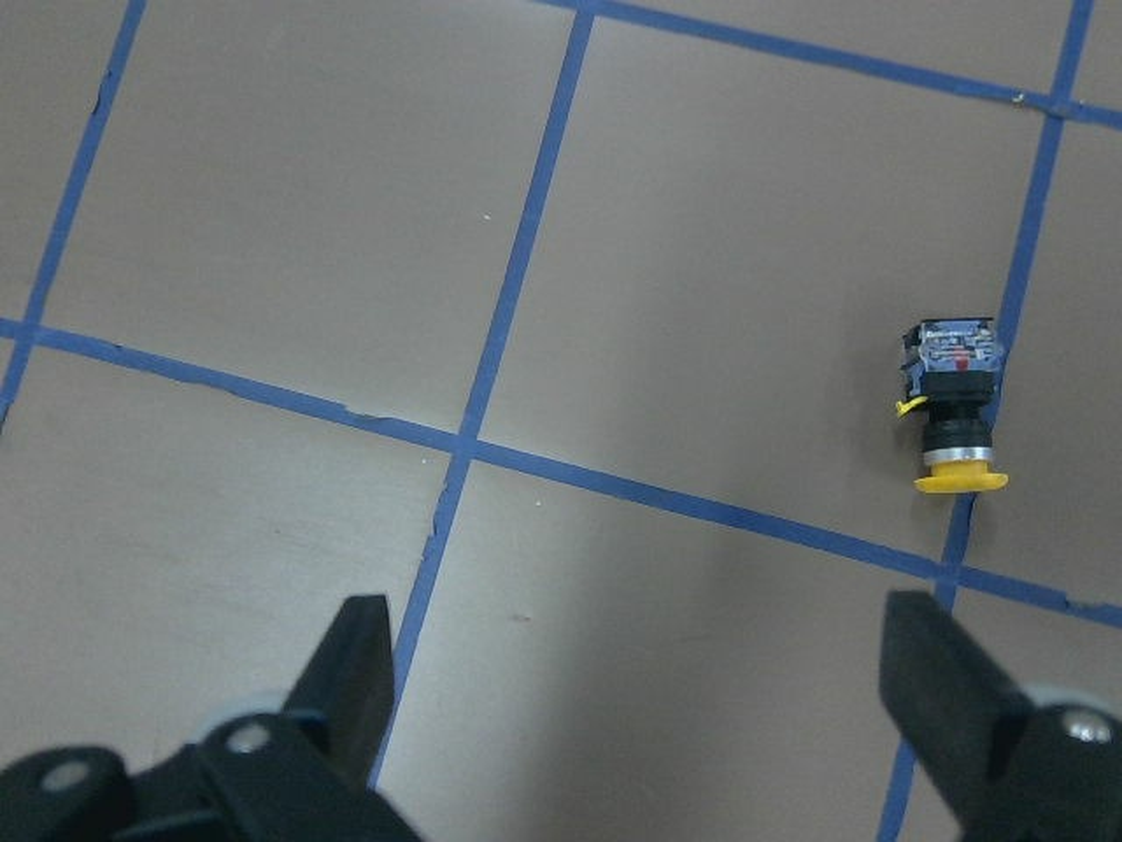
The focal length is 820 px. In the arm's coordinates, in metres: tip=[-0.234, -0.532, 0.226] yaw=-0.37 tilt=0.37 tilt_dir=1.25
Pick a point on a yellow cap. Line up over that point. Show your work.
Yellow cap: pixel (952, 478)
Going straight down, the gripper lands at: (622, 580)
Offset right in the picture ~ 0.143 m
Offset up in the picture ~ 0.045 m
Picture right, in the arm's axes = (cos(yaw), sin(yaw)) = (cos(-0.37), sin(-0.37)) = (0.932, -0.362)
Picture up, in the arm's axes = (-sin(yaw), cos(yaw)) = (0.362, 0.932)
Move = offset right * picture right + offset up * picture up = 0.143 * (0.932, -0.362) + 0.045 * (0.362, 0.932) = (0.150, -0.010) m
Goal = tip + move = (-0.234, -0.532) + (0.150, -0.010) = (-0.084, -0.542) m
Distance to move = sqrt(0.150**2 + (-0.010)**2) = 0.150 m
Already lined up (within 0.02 m)? 0.150 >= 0.02, so no
